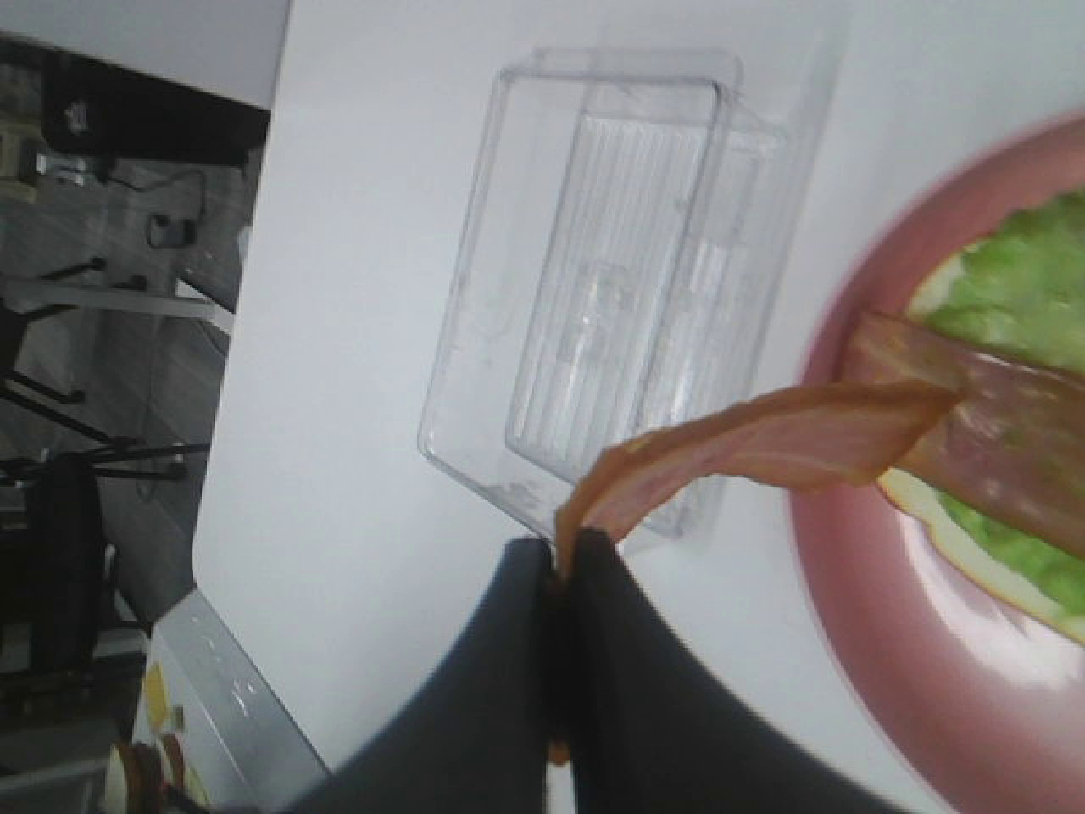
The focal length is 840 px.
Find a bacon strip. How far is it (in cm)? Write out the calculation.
Pixel: (1004, 450)
Edges: (952, 493), (998, 356)
Apparent span = √((998 - 952)² + (493 - 356)²) = 145 px
Actual span ≈ 4.1 cm
Depth = focal length × actual span / apparent span = 840 × 4.1 / 145 = 23.8 cm
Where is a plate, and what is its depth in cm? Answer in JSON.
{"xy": [973, 687], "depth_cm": 26.5}
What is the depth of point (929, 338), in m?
0.258
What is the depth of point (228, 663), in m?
1.202
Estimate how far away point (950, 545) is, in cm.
25.5
